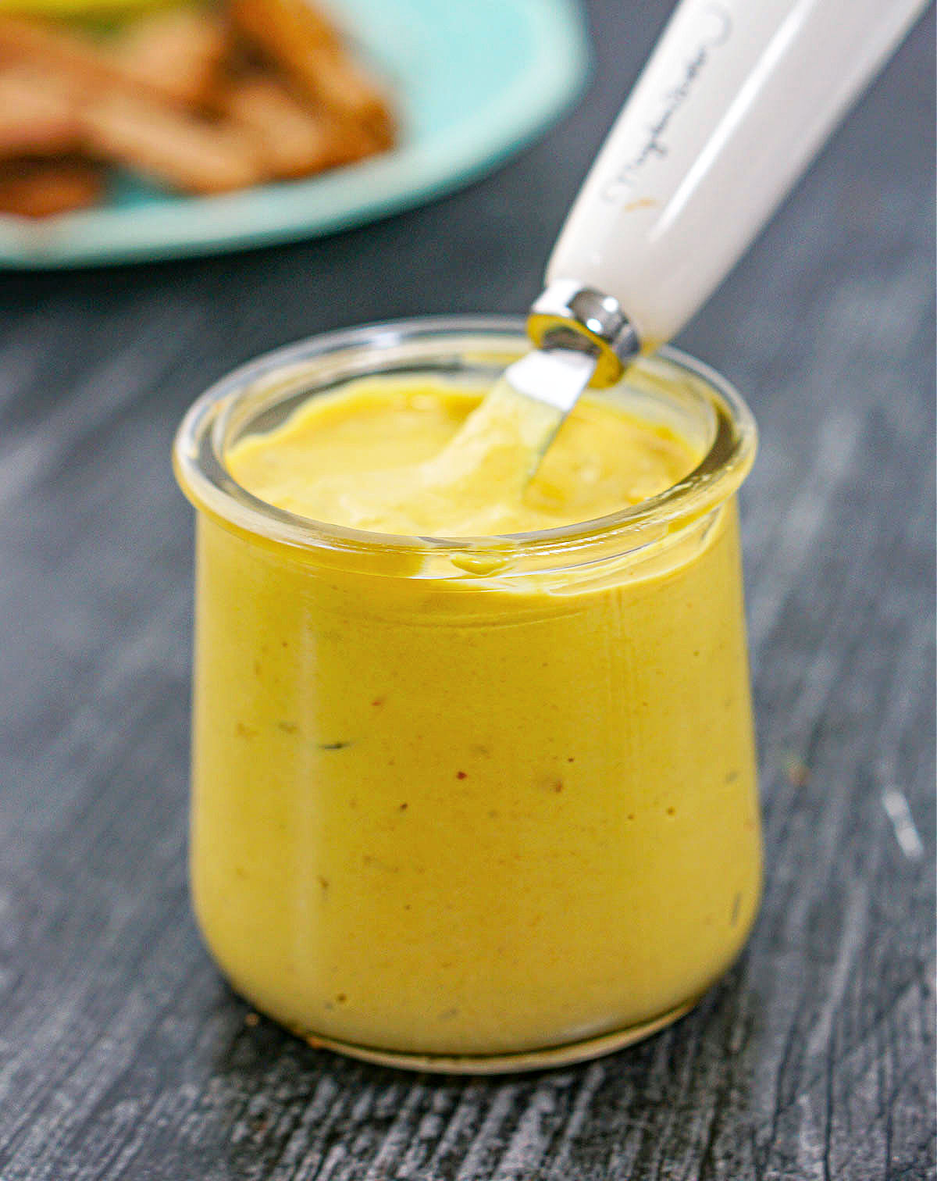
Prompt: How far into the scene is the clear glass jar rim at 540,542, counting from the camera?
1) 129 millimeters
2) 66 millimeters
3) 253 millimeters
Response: 3

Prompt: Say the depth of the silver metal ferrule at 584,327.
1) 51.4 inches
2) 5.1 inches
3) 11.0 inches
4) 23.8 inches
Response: 3

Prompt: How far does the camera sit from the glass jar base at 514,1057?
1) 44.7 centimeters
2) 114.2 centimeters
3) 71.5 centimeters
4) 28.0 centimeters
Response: 4

